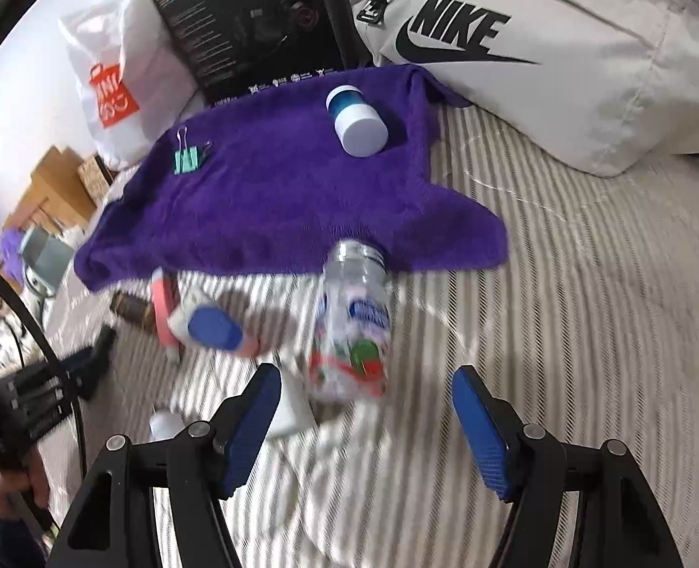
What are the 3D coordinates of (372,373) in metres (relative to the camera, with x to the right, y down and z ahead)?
(0.009, 0.037, 0.123)

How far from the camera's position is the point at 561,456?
0.06 meters

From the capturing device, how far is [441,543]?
98 mm

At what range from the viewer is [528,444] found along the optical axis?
0.06 metres

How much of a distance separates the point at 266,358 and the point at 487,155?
210 mm

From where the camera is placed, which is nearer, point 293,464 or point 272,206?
point 293,464

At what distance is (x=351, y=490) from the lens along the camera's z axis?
0.12 m

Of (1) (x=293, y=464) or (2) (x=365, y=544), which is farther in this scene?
(1) (x=293, y=464)

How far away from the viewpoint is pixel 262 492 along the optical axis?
5.16 inches

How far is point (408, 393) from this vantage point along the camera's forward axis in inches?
5.52

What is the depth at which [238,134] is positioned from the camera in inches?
12.00

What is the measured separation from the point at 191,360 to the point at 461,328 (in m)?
0.17

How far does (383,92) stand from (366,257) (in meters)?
0.20

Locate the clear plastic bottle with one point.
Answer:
(353,320)

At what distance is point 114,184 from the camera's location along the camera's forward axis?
1.323ft

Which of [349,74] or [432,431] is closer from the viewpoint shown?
[432,431]

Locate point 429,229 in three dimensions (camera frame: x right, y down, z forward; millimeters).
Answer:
(39, -27, 145)

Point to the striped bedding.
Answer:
[585,325]

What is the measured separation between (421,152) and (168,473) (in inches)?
7.50
